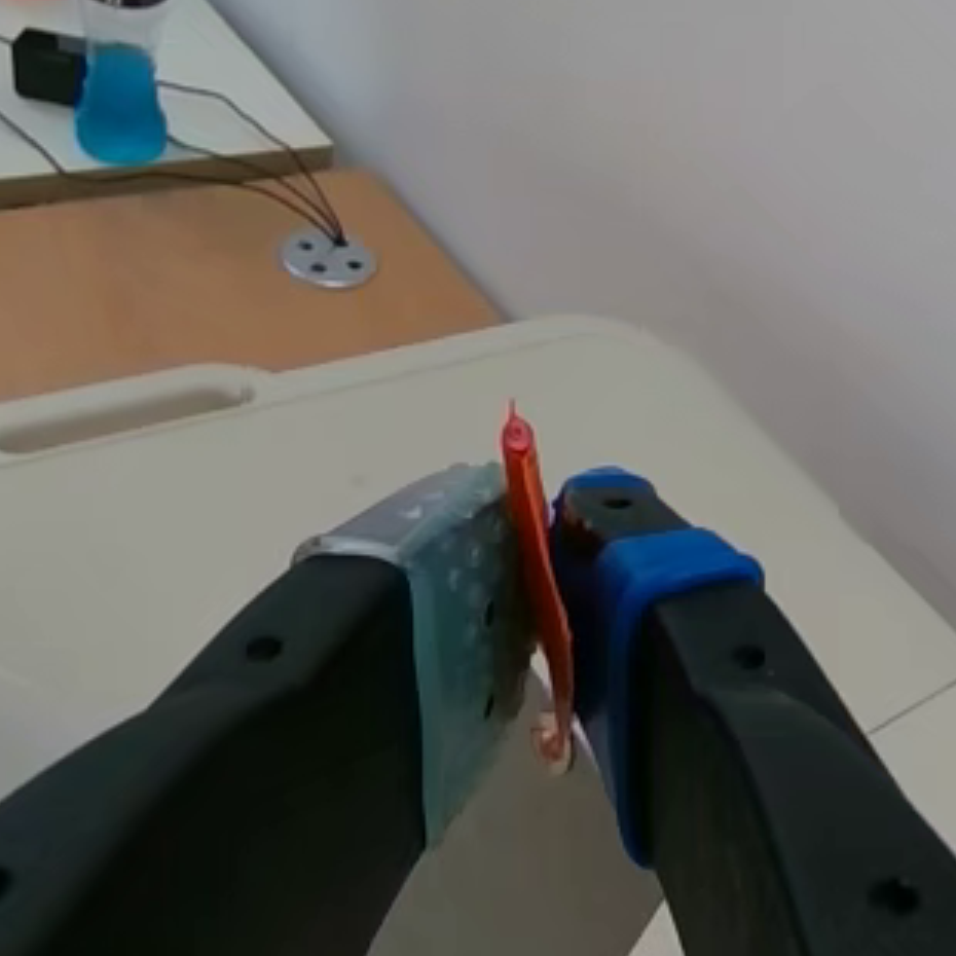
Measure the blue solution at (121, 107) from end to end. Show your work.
Real size ≈ 9.3 cm
Edge pixels: (121, 44), (121, 164)
Size in pixels = 164 - 44 = 120 px
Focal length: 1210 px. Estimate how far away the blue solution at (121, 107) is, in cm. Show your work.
Depth = focal length × real size / size in pixels = 1210 × 9.3 / 120 = 93.8 cm
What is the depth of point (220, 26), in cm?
116.2
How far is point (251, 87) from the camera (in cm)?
109.8
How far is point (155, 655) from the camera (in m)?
0.418
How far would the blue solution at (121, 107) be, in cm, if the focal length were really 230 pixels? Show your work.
Depth = focal length × real size / size in pixels = 230 × 9.3 / 120 = 17.8 cm
